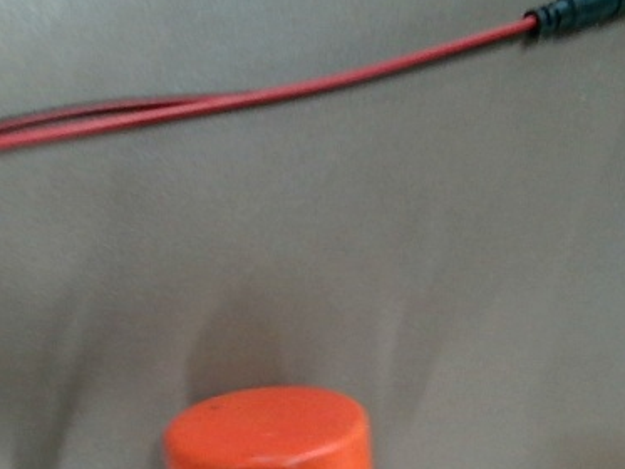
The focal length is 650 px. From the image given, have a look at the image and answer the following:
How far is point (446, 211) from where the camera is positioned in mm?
179

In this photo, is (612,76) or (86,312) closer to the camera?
(86,312)

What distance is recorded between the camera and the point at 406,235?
0.176 m

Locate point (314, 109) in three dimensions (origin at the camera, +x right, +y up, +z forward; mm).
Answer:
(0, 31, 166)

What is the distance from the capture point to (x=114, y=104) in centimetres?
15.0

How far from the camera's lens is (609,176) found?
19.6 cm

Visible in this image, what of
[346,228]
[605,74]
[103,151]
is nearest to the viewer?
[103,151]

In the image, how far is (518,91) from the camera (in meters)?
0.184

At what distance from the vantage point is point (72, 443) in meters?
0.150

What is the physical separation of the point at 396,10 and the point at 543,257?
0.079 metres

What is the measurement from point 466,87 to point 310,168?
0.048 meters

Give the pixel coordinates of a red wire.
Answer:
(206, 108)

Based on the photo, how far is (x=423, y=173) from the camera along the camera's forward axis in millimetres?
177

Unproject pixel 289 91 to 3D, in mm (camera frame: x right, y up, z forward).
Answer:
(-6, 35, 162)

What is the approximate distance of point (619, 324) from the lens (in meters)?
0.200

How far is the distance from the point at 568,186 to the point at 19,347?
6.02 inches
